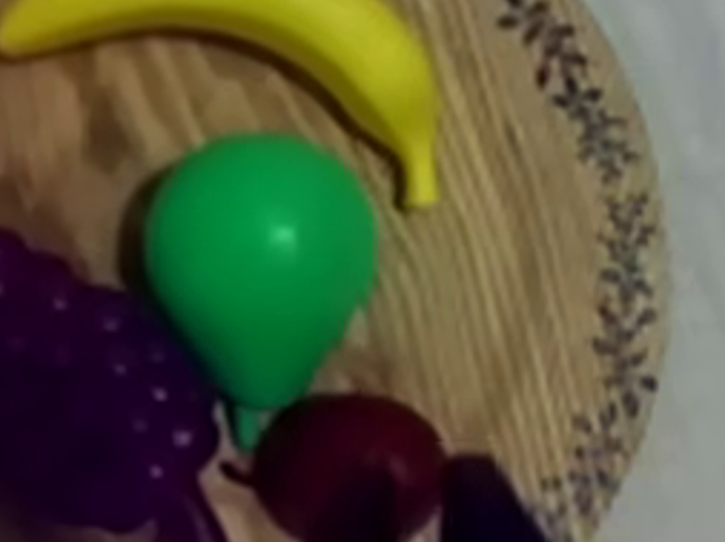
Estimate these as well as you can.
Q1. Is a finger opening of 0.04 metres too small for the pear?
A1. Yes

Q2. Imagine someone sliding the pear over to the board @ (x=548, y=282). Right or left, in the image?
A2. Right

